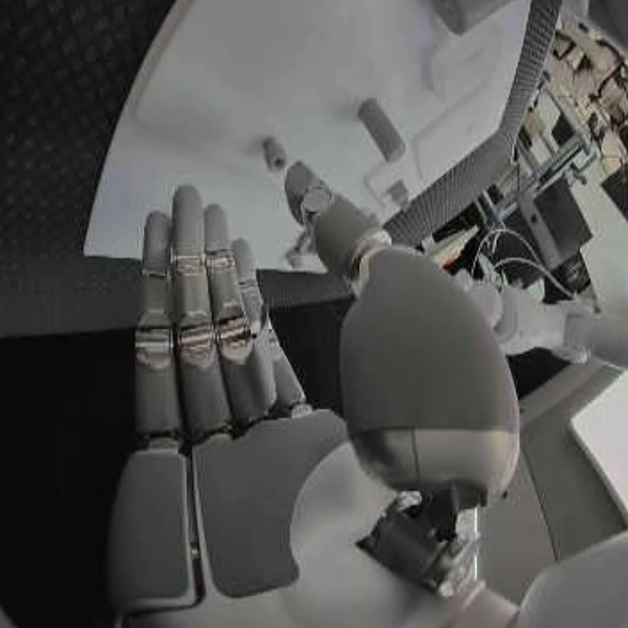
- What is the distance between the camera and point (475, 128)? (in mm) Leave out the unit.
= 242
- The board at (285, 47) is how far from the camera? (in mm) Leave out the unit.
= 85
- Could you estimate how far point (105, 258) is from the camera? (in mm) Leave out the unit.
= 156
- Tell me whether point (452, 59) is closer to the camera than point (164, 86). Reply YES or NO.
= NO.
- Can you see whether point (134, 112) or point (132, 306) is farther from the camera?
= point (132, 306)
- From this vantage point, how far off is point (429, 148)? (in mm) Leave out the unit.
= 238
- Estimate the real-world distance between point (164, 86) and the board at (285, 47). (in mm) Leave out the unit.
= 60
